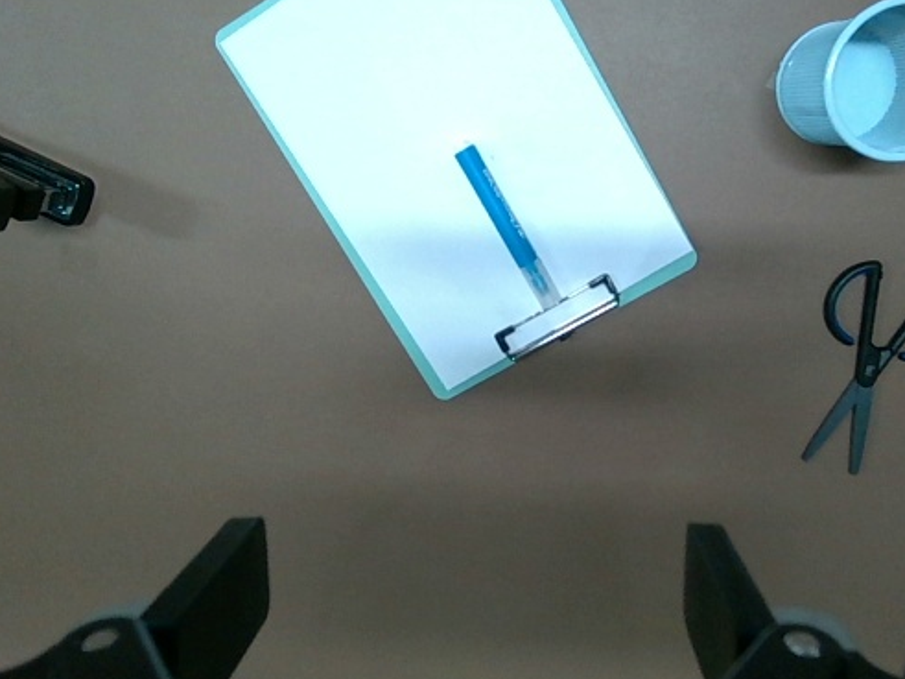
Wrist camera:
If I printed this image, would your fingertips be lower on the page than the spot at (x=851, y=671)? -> no
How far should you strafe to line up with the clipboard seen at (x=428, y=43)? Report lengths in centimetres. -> left: 5.6 centimetres
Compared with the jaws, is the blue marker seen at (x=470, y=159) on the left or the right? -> left
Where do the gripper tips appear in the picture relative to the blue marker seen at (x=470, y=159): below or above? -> below
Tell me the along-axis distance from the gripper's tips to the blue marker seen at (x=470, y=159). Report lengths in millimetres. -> 345 millimetres
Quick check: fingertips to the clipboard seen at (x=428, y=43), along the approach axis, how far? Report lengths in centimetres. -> 35.1 centimetres
